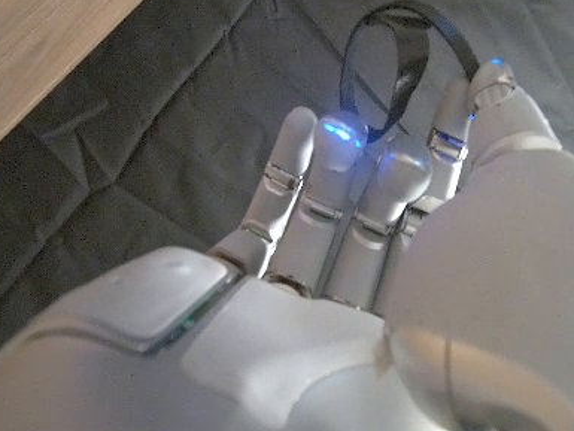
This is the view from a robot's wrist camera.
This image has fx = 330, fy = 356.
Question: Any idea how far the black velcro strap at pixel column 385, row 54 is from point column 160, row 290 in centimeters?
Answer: about 64.4 cm

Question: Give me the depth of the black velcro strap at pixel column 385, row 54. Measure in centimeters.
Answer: about 60.4 cm

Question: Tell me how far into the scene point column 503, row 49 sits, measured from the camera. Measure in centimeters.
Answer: about 64.2 cm

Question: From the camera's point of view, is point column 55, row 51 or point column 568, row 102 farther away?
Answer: point column 568, row 102

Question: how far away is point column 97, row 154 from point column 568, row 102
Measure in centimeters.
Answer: about 97.2 cm

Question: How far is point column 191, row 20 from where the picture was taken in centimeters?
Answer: about 55.3 cm

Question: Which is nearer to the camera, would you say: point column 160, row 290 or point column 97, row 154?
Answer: point column 160, row 290

